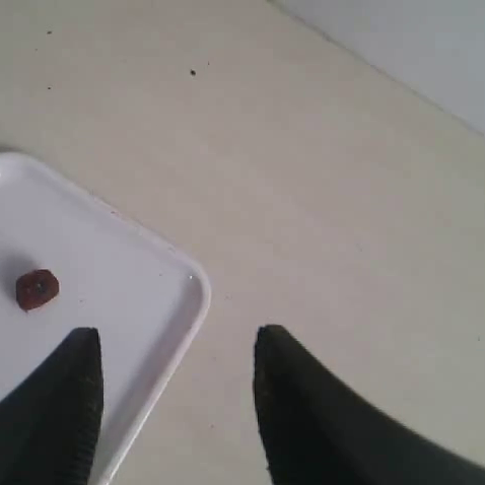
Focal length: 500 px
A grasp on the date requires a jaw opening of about 28 mm.
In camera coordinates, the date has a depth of 323 mm.
